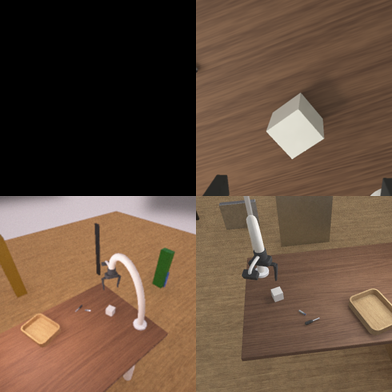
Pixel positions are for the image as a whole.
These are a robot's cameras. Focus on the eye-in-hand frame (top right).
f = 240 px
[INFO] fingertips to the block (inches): 6.0
